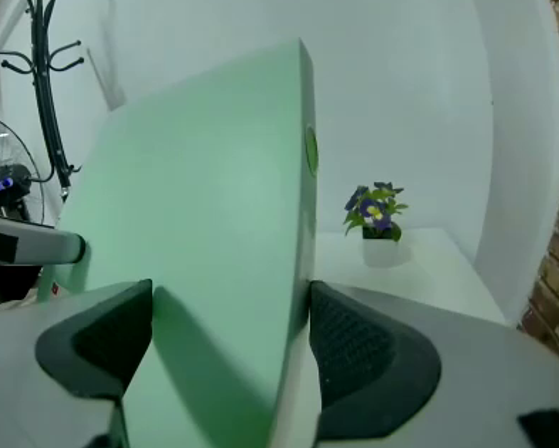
the spot at pixel column 141, row 77 distance from viewpoint	18.1 inches
depth of the spot at pixel column 140, row 154	4.3 inches
estimated depth of the spot at pixel column 108, row 78	18.4 inches
farther target (the spot at pixel column 239, row 22, the spot at pixel column 142, row 80)	the spot at pixel column 142, row 80
depth to the spot at pixel column 172, row 253	3.8 inches
the spot at pixel column 154, row 88 camera range	18.7 inches
Euclidean distance the spot at pixel column 154, row 88 to the spot at pixel column 108, row 78	8.8 inches
true distance the spot at pixel column 172, row 253 to the spot at pixel column 140, row 154	2.7 inches
